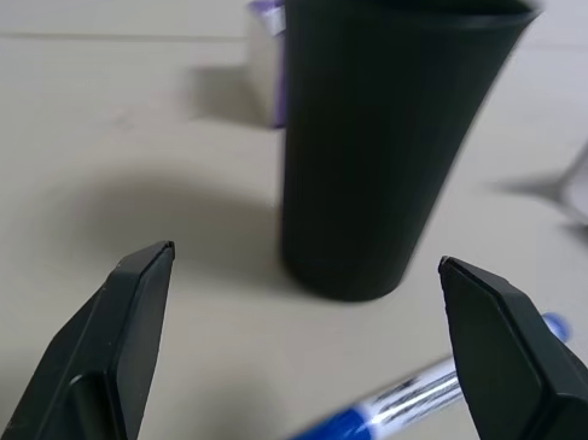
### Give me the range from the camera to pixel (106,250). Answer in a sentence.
Pixel (106,250) has a depth from the camera of 8.9 inches.

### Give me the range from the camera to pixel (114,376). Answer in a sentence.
Pixel (114,376) has a depth from the camera of 3.0 inches.

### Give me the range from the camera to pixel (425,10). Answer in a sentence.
Pixel (425,10) has a depth from the camera of 7.1 inches.

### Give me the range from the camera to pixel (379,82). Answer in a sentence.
Pixel (379,82) has a depth from the camera of 5.5 inches.

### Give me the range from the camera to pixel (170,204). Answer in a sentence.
Pixel (170,204) has a depth from the camera of 10.1 inches.

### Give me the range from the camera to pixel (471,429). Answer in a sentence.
Pixel (471,429) has a depth from the camera of 6.7 inches.

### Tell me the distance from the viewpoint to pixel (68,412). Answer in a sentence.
From where the picture was taken, pixel (68,412) is about 2.8 inches away.

